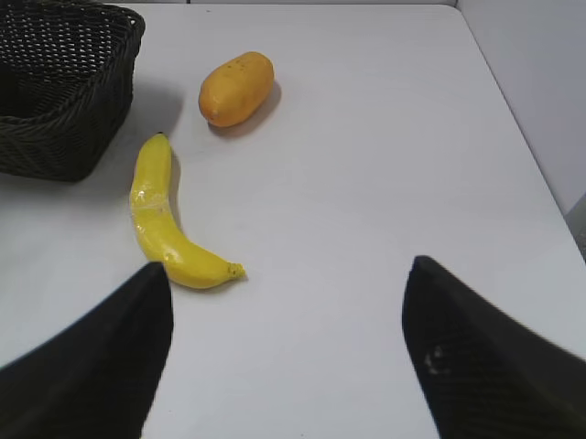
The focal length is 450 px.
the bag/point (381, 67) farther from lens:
not in view
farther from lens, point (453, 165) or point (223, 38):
point (223, 38)
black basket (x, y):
(82, 110)
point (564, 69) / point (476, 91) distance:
10.7 cm
